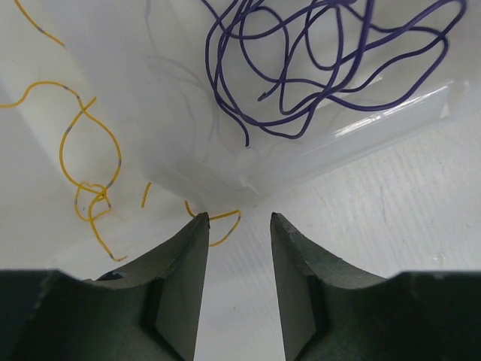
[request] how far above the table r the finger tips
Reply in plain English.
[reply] The drop is 3.9 centimetres.
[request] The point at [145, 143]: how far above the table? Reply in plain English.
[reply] Its height is 0.0 centimetres.
